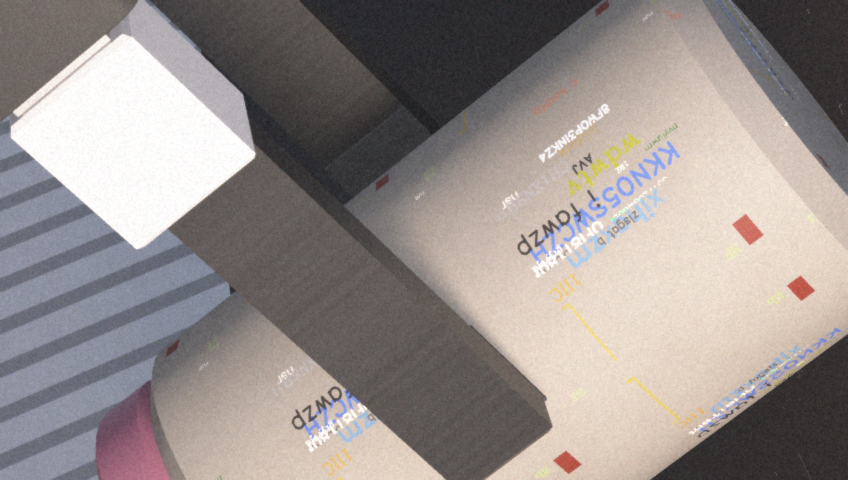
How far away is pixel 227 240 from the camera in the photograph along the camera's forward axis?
18.48 inches

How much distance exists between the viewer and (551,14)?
755mm

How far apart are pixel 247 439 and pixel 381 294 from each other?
6.0cm

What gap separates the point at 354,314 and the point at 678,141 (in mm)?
68

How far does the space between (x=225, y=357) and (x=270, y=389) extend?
0.048ft

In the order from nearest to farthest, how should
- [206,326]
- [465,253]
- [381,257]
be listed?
[381,257] → [465,253] → [206,326]

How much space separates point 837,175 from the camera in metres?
0.513

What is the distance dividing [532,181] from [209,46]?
81 millimetres

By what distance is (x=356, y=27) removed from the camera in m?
0.885

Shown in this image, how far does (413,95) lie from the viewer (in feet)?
2.837

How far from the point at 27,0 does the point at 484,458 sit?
0.134 metres

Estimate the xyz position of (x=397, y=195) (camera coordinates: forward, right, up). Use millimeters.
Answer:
(531, -5, 9)

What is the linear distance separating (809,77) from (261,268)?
8.38 inches

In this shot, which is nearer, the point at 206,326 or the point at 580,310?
the point at 580,310

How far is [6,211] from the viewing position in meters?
2.335

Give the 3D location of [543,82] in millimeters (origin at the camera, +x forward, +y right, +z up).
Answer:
(522, 22, 30)

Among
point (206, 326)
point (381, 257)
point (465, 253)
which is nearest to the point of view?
point (381, 257)

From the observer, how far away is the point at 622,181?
504 mm

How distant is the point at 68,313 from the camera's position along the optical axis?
2242 millimetres

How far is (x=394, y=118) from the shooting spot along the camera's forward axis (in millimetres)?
568

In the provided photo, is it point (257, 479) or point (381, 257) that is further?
point (257, 479)

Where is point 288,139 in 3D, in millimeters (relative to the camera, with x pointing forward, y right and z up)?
(984, -48, 36)

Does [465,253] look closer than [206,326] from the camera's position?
Yes
